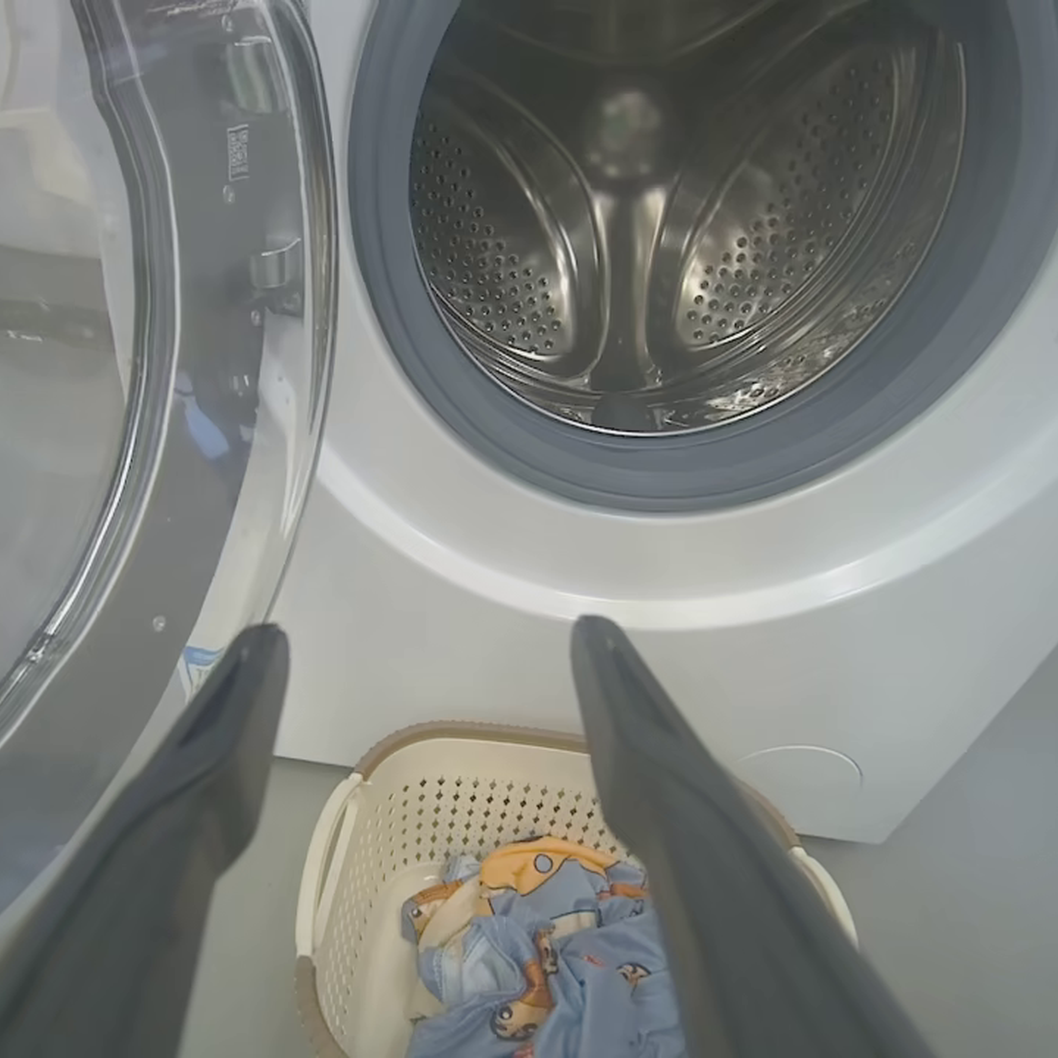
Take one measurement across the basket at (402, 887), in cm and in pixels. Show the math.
Actual span ≈ 22.0 cm
Edge pixels: (295, 986), (568, 736)
Apparent span = √((568 - 295)² + (986 - 736)²) = 370 px
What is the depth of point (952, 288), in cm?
34.2
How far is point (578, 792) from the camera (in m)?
0.494
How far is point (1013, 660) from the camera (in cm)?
43.8
